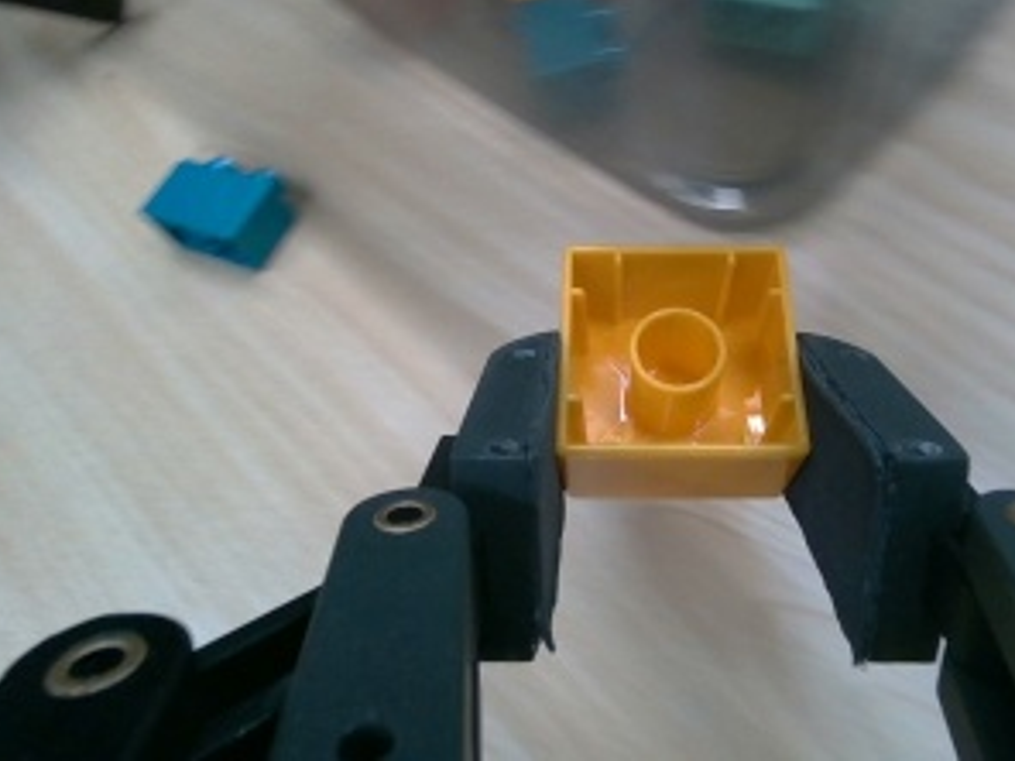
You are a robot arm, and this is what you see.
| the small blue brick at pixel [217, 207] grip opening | 3.5 centimeters |
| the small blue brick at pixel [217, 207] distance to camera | 18.7 centimeters |
